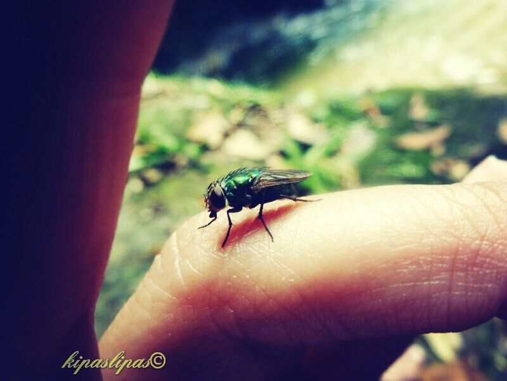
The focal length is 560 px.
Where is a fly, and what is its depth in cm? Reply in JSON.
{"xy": [251, 191], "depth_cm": 5.3}
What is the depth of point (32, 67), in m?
0.038
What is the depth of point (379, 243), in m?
0.045
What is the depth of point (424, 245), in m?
0.045
